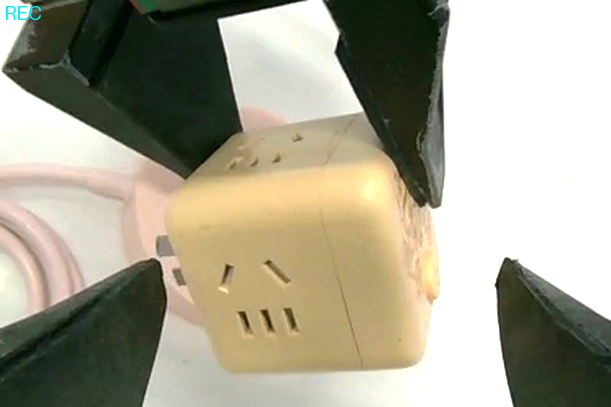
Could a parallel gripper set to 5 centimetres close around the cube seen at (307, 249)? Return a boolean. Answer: False
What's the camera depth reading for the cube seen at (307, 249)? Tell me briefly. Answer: Approximately 15.0 centimetres.
